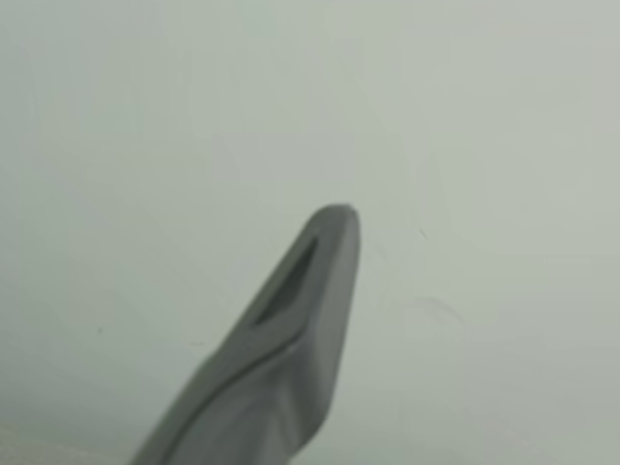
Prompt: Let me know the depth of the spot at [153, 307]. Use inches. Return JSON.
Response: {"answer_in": 22.9}

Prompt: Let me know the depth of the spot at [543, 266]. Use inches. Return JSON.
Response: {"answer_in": 20.3}

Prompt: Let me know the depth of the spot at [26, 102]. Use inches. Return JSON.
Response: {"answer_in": 21.3}

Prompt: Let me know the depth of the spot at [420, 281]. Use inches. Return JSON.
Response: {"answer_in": 21.2}

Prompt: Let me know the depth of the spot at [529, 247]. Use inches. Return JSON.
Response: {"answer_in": 20.2}

